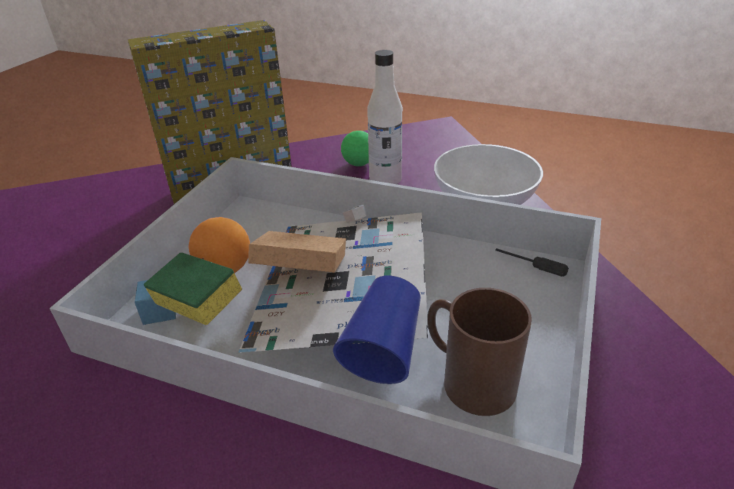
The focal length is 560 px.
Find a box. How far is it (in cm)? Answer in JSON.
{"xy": [212, 99], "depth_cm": 89.6}
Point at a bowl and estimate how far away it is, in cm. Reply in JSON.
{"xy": [488, 173], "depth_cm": 100.1}
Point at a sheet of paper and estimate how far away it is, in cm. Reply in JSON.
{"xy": [336, 295], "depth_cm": 68.6}
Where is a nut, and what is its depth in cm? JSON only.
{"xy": [355, 213], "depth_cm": 83.4}
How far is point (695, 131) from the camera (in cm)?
278.5
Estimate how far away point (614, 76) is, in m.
2.821
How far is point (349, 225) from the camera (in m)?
0.847
